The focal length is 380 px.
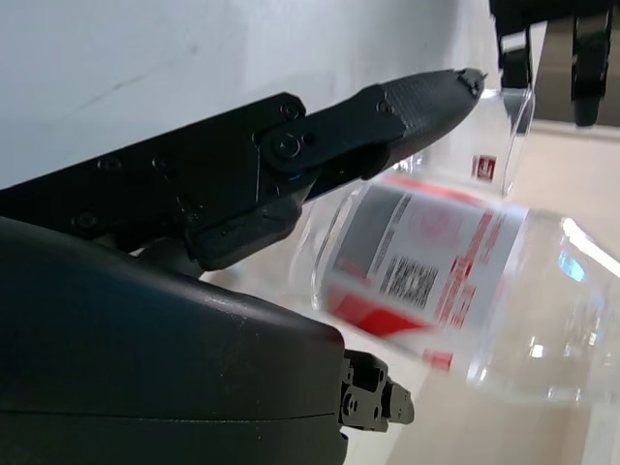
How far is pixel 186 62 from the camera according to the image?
14.0 cm

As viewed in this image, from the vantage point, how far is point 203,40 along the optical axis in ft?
0.468

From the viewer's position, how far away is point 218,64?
15.1 cm

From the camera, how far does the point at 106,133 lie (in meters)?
0.124

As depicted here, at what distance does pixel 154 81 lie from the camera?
0.434ft

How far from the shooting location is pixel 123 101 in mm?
125

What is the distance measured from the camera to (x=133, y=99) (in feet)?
0.420
